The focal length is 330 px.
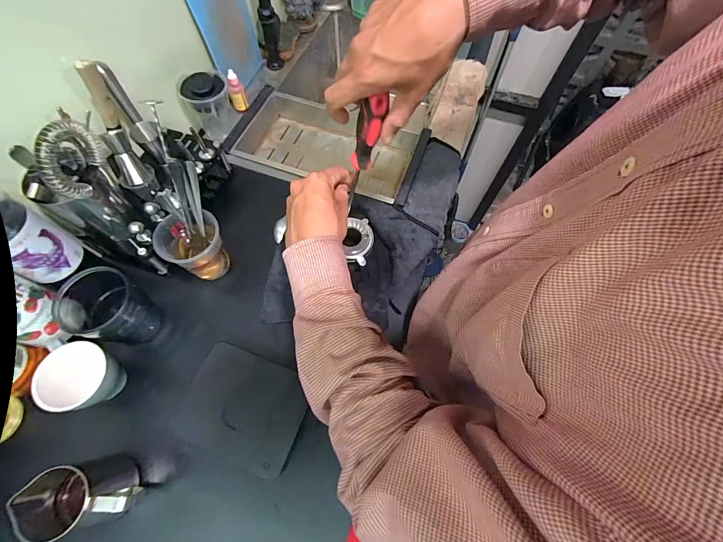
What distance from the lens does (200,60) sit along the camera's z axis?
598 millimetres

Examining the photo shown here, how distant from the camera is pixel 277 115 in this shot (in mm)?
749

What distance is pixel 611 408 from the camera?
0.167 meters

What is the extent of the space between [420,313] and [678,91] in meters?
0.333

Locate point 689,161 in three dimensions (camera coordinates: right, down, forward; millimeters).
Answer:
(150, -50, 150)

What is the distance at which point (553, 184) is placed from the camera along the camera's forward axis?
28.0 centimetres

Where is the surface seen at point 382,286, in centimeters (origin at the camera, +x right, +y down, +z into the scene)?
(3.4, 2.5, 52.7)

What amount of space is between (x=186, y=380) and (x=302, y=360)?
0.815ft

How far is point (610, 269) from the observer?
171mm

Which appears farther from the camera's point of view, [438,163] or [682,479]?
[438,163]

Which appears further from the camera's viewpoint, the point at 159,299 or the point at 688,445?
the point at 159,299

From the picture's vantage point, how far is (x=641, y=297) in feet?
0.514

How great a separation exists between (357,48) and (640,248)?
0.269 meters

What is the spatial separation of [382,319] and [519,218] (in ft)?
0.851

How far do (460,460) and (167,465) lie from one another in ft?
1.338

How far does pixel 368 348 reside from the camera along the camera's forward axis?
30.4 centimetres

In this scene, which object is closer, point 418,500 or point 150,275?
point 418,500

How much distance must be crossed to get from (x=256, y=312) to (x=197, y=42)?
497mm

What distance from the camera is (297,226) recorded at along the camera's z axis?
1.170 feet

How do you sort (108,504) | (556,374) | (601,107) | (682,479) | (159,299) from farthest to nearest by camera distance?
(601,107) → (159,299) → (108,504) → (556,374) → (682,479)

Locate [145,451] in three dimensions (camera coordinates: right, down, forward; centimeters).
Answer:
(-28.8, 24.1, 43.6)

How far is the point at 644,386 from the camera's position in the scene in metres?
0.152

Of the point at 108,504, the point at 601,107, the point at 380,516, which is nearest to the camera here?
the point at 380,516
